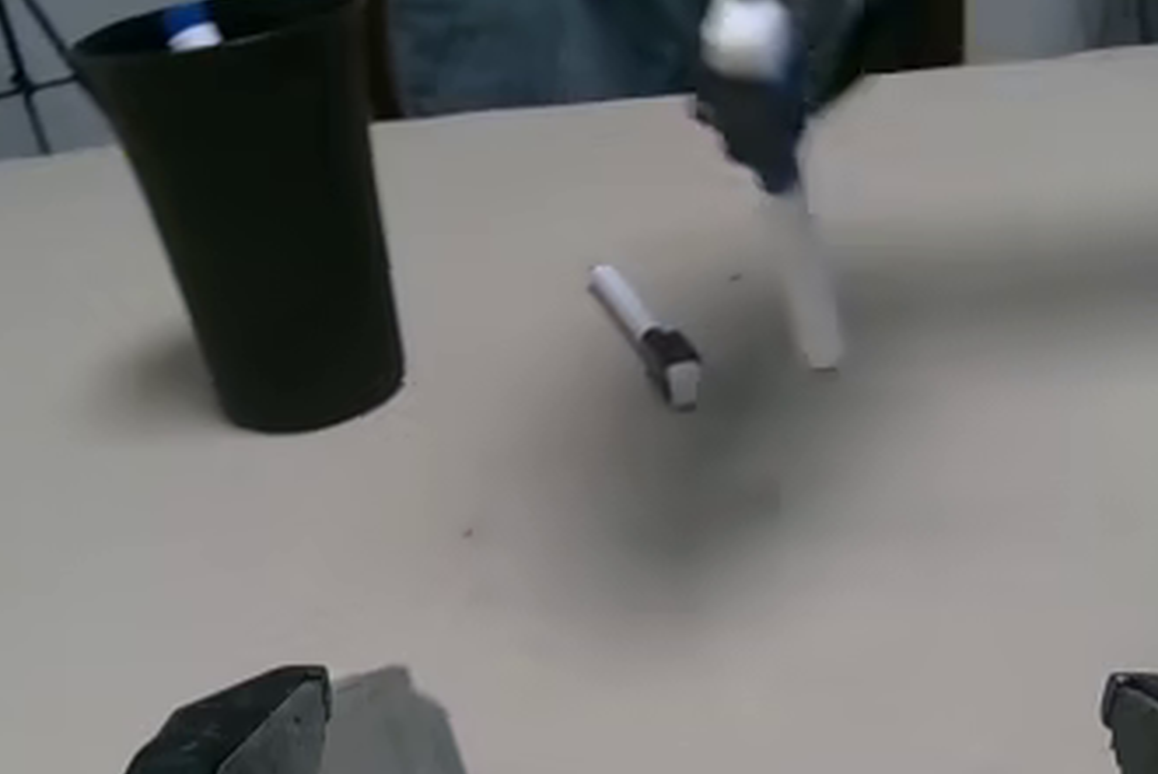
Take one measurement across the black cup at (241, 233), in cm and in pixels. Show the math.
Actual span ≈ 13.0 cm
Endpoints: (215, 1), (263, 429)
Apparent span = √((263 - 215)² + (429 - 1)²) = 431 px
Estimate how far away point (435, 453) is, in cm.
39.2
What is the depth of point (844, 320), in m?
0.427
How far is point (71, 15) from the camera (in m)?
2.143
